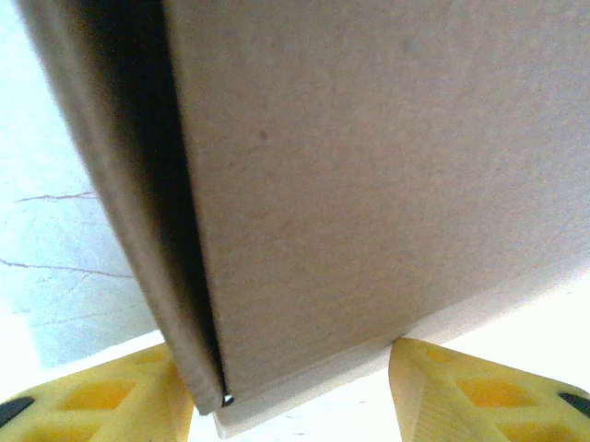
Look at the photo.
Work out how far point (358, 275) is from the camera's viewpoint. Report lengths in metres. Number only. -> 0.061
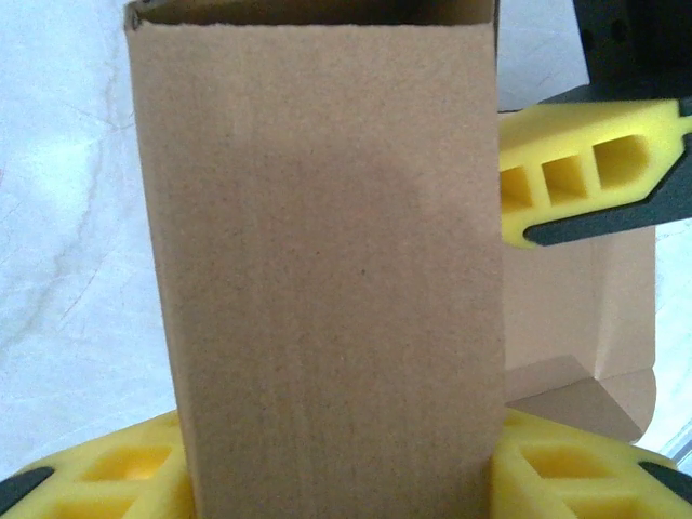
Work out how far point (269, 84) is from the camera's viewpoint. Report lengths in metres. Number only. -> 0.053
